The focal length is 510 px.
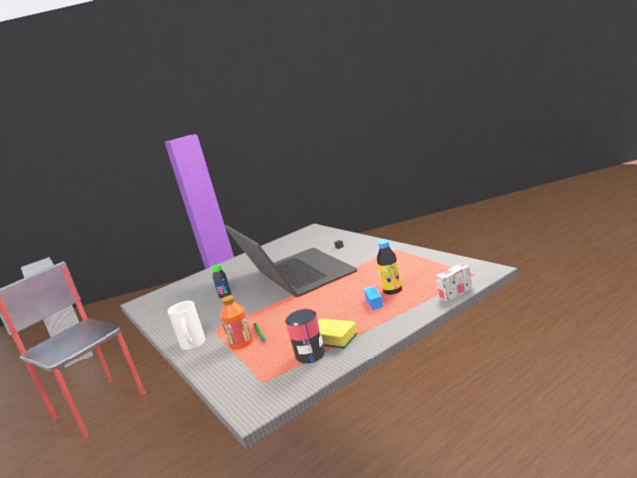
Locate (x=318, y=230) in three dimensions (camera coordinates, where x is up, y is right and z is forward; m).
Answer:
(0.036, -0.002, 2.129)

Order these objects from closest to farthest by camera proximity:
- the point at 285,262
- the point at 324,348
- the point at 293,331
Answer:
the point at 293,331 → the point at 324,348 → the point at 285,262

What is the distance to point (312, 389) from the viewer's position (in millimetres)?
1076

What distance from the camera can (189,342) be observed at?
134.4 centimetres

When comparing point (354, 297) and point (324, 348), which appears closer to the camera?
point (324, 348)

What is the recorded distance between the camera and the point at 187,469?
233.7cm

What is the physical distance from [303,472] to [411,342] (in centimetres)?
124.7

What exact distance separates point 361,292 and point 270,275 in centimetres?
34.8

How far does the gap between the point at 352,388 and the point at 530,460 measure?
93.7 cm

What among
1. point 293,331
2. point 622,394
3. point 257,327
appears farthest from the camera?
point 622,394

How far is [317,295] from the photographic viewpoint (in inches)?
59.79

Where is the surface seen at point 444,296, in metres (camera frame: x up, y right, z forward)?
(-0.148, 0.326, 1.306)

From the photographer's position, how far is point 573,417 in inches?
82.66

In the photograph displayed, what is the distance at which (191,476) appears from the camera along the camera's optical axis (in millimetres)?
2287

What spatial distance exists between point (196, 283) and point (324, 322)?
0.75 metres

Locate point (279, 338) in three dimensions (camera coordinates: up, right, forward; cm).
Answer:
(-25.9, -10.3, 132.2)

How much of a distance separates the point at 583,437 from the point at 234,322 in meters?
1.55

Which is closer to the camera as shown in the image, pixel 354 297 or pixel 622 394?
pixel 354 297

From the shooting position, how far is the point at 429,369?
262.9 cm

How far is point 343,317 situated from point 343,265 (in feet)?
1.10

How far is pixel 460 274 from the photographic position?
1.31 m

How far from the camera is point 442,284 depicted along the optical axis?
1295 millimetres
